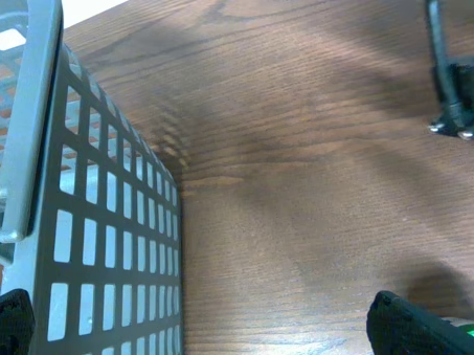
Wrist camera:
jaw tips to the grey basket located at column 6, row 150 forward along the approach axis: 57 mm
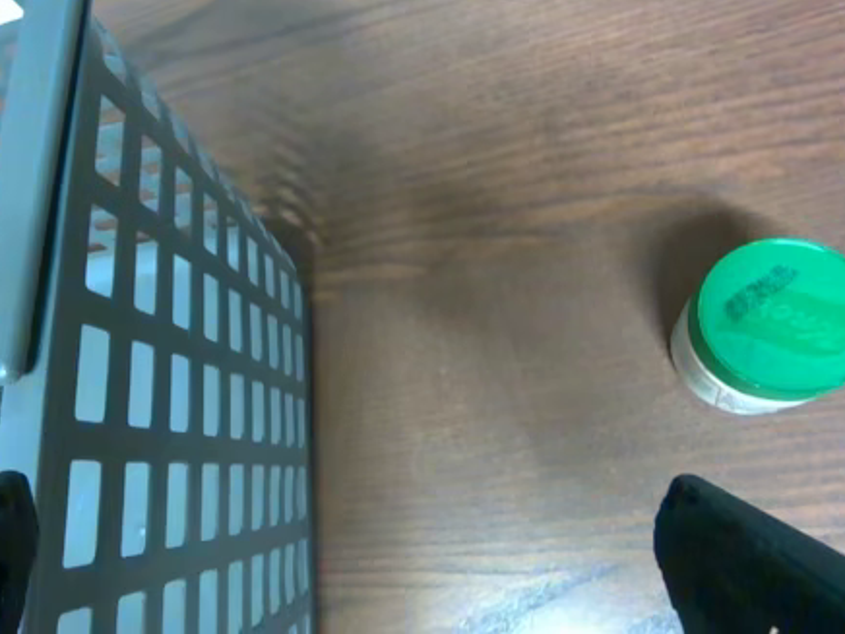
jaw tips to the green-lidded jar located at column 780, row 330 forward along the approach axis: 146 mm
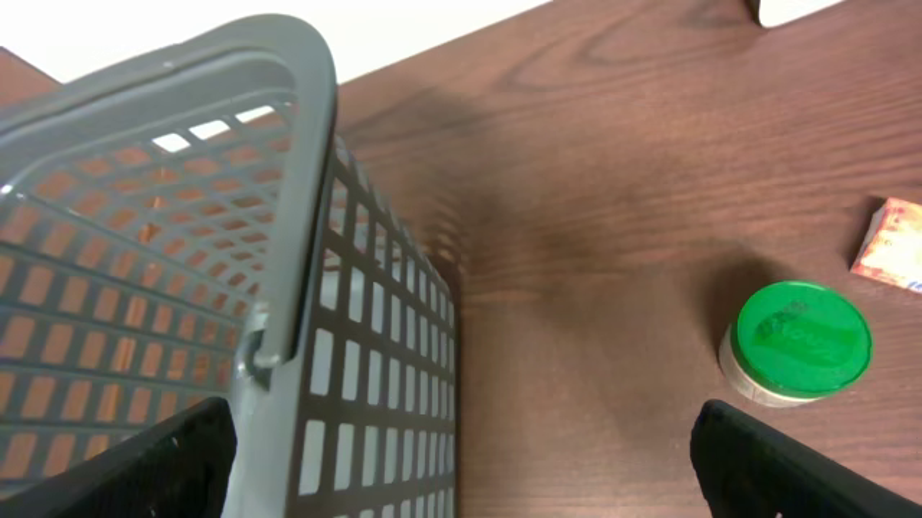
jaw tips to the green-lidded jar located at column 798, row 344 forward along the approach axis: 145 mm
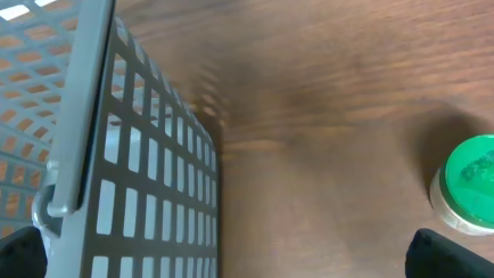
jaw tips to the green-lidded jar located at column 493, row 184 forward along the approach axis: 139 mm
